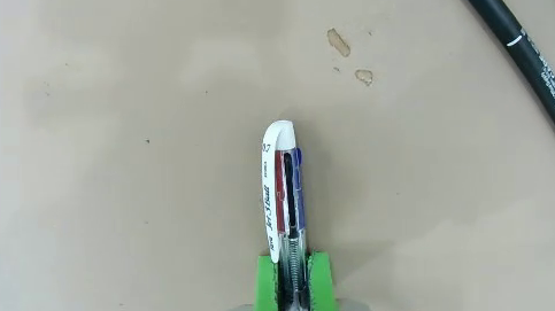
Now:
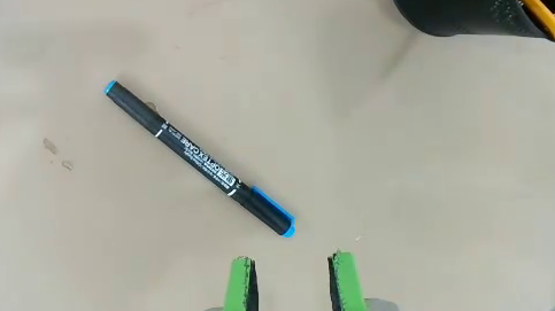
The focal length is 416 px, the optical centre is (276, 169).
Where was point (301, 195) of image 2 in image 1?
out of view
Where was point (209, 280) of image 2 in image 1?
[509, 260]
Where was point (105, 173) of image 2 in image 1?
[420, 95]
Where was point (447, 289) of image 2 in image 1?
out of view
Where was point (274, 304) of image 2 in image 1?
out of view
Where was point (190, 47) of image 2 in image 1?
out of view
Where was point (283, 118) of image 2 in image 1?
out of view
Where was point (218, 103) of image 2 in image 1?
out of view
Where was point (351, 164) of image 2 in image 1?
out of view
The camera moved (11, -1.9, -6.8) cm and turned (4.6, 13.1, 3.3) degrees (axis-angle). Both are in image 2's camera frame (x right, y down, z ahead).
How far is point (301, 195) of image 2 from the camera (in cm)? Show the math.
Match in image 1: out of view, so can't triangulate
Depth ≈ 25.0 cm
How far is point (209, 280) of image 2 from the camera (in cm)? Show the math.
Match in image 1: (509, 260)
Lens distortion: too large to triangulate
Depth ≈ 25.0 cm
